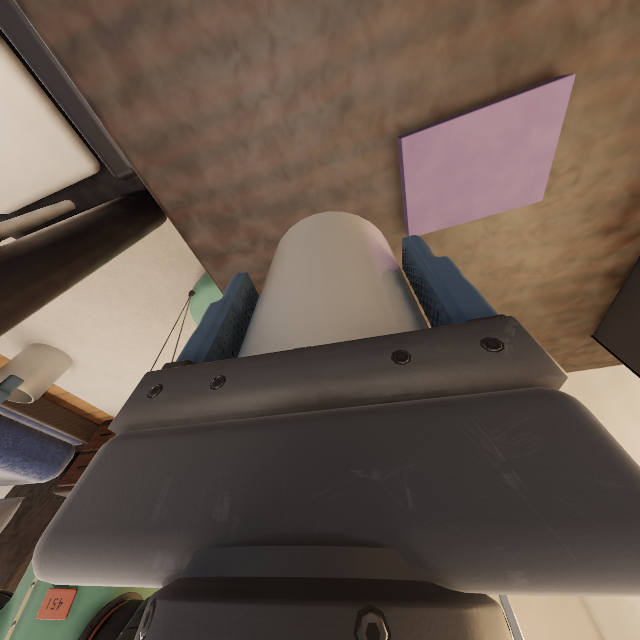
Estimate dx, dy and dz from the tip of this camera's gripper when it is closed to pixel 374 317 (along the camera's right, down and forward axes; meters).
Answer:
(0.017, 0.031, -0.065)

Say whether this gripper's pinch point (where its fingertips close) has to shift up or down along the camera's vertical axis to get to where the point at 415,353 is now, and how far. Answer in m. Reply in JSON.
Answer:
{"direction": "down", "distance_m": 0.040}

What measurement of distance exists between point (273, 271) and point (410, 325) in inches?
3.27

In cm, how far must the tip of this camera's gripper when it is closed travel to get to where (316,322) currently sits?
7.5

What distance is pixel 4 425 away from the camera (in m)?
2.061

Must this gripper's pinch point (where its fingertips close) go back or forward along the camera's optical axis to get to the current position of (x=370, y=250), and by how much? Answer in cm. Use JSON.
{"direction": "back", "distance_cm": 2.0}

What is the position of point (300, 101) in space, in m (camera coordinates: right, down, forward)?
(-0.029, -0.322, 0.352)

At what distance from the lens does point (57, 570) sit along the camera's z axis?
0.144ft

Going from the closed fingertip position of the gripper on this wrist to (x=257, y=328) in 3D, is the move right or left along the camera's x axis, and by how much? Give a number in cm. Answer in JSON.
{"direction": "left", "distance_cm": 2.8}

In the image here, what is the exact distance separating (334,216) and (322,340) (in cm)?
11.8

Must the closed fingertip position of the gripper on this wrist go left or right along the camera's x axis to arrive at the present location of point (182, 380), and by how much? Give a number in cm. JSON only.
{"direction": "left", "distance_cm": 4.4}

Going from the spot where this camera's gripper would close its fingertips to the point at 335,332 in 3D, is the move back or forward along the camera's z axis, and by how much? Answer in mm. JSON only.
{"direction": "back", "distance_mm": 74}

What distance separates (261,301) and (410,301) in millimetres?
71

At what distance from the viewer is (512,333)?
5.7 centimetres

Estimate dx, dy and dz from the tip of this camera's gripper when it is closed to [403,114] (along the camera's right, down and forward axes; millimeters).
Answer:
(123, -278, 209)

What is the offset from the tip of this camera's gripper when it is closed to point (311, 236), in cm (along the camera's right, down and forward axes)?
(-0.7, -1.8, -0.9)

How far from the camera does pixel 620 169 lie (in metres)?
0.398

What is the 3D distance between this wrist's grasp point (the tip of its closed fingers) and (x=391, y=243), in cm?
39.2

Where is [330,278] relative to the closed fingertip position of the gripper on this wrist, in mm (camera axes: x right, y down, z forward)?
(2, 14, -48)

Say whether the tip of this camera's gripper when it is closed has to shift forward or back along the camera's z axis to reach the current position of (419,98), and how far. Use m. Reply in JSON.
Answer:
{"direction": "forward", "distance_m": 0.197}
